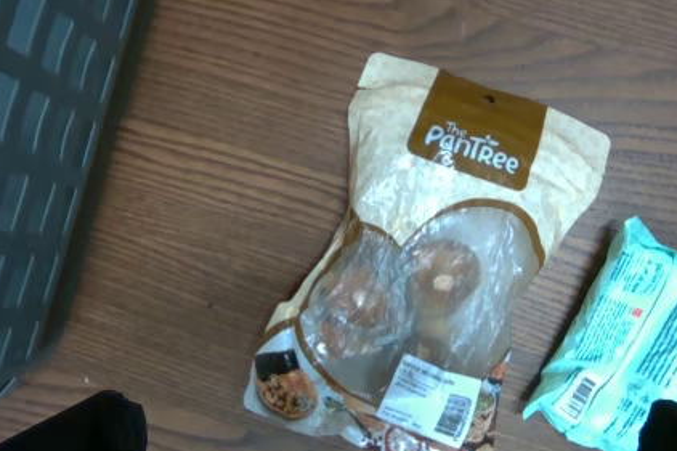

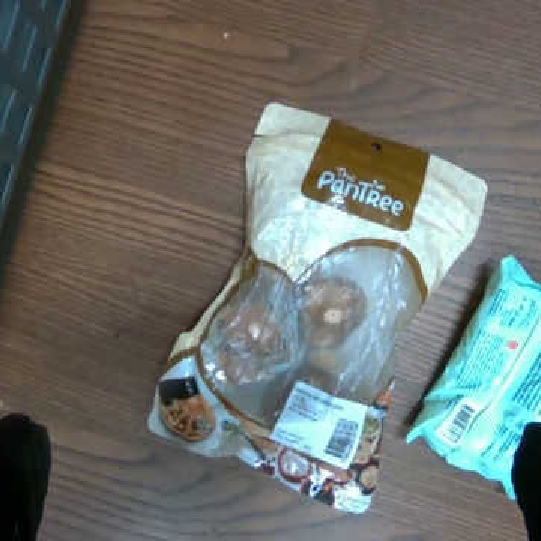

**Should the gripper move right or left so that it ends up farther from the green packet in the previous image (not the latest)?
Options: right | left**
left

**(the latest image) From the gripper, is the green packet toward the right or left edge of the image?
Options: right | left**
right

